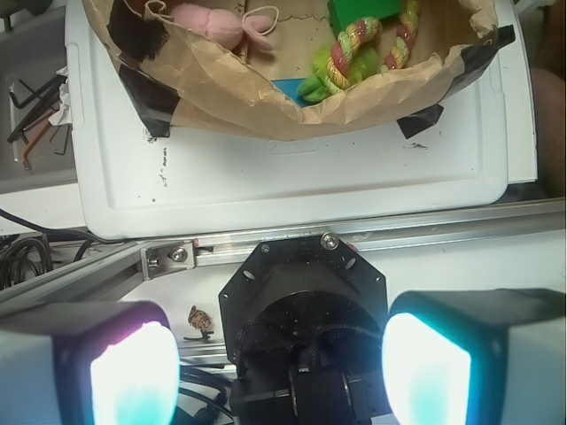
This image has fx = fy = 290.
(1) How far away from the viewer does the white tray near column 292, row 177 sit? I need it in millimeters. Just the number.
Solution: 281
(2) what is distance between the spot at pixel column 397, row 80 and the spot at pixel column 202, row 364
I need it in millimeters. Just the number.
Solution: 317
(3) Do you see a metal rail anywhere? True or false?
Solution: True.
